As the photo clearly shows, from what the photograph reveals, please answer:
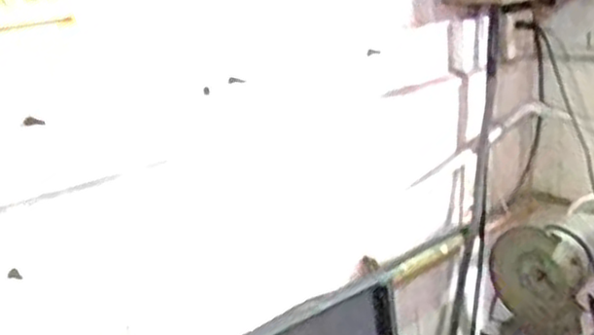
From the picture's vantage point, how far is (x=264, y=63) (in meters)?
1.134

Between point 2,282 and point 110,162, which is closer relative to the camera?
point 2,282

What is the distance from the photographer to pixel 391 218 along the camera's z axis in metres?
1.365

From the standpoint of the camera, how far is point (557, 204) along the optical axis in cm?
162.2

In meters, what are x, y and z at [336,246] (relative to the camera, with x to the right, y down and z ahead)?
(0.068, 0.135, 1.305)

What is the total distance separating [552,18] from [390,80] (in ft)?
1.206

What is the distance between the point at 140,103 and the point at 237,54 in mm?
162

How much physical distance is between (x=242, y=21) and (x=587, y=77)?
2.555 ft

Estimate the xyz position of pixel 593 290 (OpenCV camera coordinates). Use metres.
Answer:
(0.494, 0.205, 1.289)

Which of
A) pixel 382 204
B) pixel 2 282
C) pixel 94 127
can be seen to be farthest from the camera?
pixel 382 204

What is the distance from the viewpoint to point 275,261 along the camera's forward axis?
1.216m

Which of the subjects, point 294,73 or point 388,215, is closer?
point 294,73

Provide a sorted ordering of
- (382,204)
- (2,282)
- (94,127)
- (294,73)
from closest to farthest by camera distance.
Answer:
(2,282)
(94,127)
(294,73)
(382,204)

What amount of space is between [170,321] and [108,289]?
11.1 centimetres

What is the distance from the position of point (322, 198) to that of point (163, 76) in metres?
0.376

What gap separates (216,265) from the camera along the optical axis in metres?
1.136

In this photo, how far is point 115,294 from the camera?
1008 mm

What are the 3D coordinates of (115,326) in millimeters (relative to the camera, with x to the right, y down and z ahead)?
(-243, 213, 1014)

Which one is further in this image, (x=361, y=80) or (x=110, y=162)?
(x=361, y=80)

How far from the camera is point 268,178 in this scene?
46.55 inches

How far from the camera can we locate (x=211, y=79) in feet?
3.492

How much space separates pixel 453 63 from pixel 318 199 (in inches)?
14.93

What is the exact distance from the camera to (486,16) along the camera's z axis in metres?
1.351
